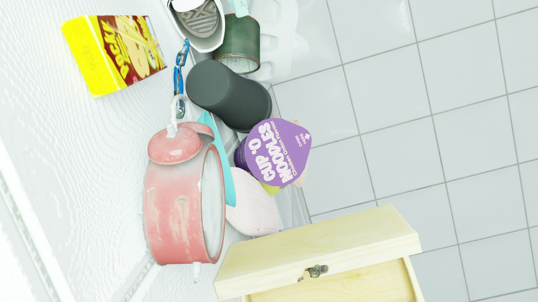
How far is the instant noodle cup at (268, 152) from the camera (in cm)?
73.5
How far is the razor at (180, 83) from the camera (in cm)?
52.7
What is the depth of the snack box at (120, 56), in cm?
36.3
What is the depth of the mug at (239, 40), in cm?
69.4
